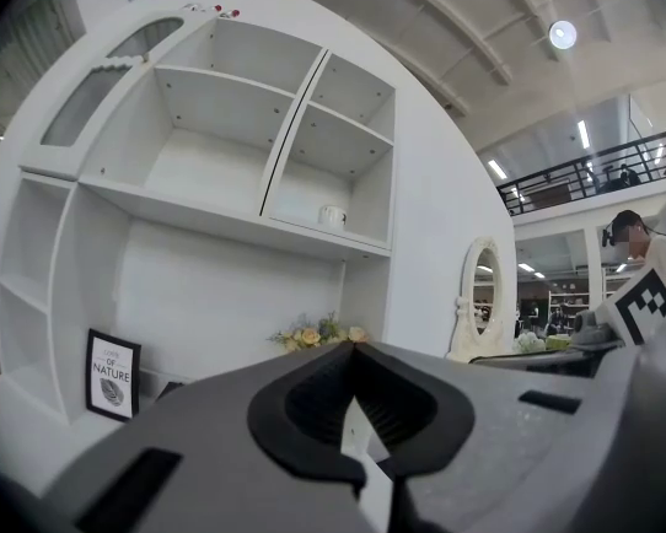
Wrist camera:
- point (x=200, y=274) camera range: 45.9 cm
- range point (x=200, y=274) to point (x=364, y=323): 45.6 cm
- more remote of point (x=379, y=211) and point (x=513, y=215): point (x=513, y=215)
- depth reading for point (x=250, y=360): 48.8 cm
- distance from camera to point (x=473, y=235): 99.2 cm
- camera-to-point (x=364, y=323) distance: 45.2 cm
